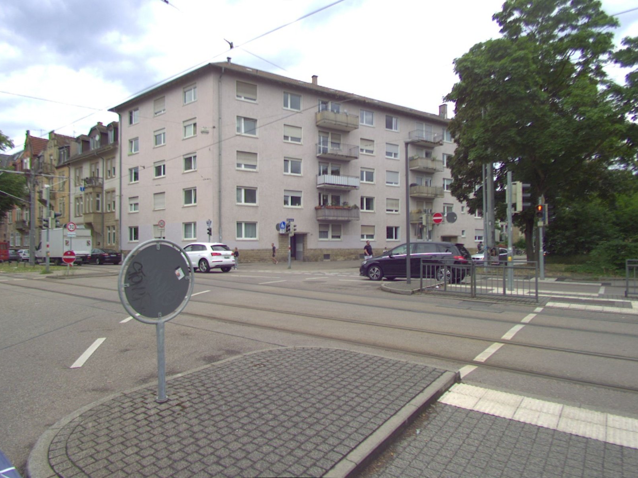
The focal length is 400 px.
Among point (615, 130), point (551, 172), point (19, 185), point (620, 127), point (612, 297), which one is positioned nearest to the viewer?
point (612, 297)

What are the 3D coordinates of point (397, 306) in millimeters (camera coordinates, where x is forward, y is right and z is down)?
(9584, 1832, 1546)

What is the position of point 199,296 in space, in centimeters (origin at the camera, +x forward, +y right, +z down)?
(1164, -356, 167)

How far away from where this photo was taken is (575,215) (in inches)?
1138

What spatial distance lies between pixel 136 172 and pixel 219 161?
14786 mm

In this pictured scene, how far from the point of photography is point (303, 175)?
3656 centimetres

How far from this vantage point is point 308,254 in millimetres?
36695

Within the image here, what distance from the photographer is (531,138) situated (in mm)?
16299

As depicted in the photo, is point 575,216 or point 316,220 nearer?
point 575,216

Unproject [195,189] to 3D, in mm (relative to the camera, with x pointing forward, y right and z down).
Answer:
(32592, -10302, -4052)

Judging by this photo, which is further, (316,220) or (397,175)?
(397,175)

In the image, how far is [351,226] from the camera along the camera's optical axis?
3969 cm

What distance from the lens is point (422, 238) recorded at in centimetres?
4581

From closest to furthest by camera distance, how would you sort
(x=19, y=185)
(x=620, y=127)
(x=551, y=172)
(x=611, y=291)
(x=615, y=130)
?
(x=611, y=291), (x=620, y=127), (x=615, y=130), (x=551, y=172), (x=19, y=185)

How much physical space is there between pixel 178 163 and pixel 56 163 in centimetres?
2690

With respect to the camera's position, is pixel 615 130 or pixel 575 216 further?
pixel 575 216

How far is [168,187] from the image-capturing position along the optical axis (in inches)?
1372

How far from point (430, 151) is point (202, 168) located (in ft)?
88.4

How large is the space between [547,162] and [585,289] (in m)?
7.05

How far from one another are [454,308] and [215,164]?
2638 cm

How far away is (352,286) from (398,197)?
30.7m

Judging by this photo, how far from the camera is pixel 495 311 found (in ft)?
29.2

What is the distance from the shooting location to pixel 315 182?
37278 millimetres
